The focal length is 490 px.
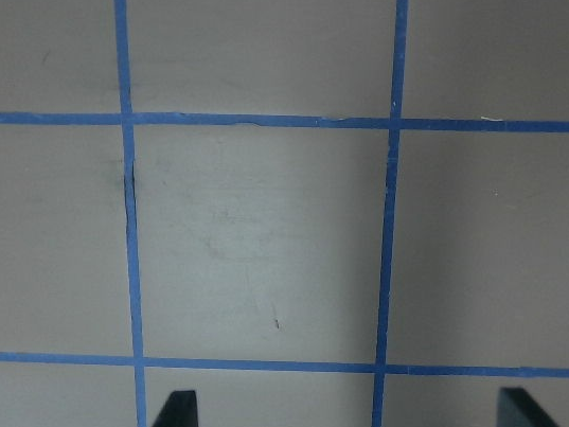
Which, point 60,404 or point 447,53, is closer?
point 447,53

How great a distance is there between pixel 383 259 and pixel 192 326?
0.646 feet

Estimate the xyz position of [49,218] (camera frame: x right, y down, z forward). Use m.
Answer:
(-0.221, 0.005, 0.471)

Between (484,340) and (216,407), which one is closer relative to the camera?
(484,340)

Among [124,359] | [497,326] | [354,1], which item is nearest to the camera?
[354,1]

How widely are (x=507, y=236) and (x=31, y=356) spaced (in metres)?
0.479

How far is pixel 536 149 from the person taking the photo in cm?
43.0

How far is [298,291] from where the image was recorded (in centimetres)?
47.0

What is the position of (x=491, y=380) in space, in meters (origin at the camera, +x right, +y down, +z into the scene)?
(0.205, 0.166, 0.474)

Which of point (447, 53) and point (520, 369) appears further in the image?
point (520, 369)

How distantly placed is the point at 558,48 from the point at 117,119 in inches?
15.46

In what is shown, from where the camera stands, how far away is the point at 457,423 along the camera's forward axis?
486 mm

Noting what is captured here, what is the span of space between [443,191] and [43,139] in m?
0.367

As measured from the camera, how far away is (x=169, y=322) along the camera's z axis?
1.588 ft

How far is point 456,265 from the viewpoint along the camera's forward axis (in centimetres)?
45.5

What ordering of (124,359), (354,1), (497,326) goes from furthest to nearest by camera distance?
(124,359), (497,326), (354,1)

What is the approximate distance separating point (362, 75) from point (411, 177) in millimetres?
101

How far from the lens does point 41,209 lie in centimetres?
47.0

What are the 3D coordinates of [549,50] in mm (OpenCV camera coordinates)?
(229, -141, 414)

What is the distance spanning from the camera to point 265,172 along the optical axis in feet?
1.476

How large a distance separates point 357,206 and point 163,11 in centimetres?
24.0

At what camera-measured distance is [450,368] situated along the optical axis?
18.67 inches

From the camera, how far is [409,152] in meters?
0.438
